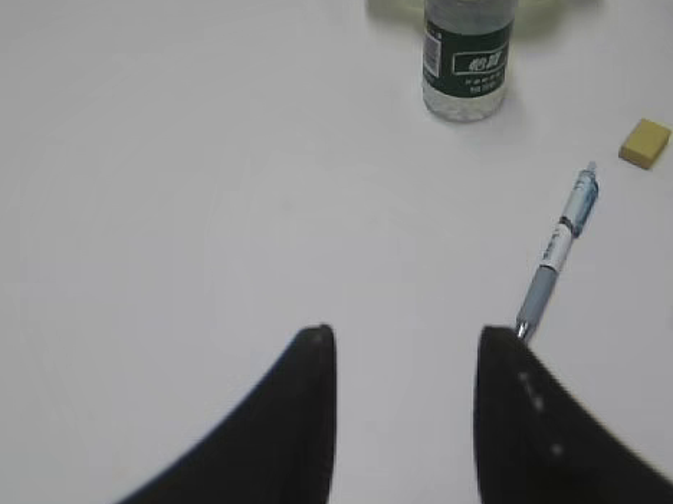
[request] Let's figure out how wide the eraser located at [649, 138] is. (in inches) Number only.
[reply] 0.9
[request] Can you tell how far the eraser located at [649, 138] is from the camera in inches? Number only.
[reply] 18.5
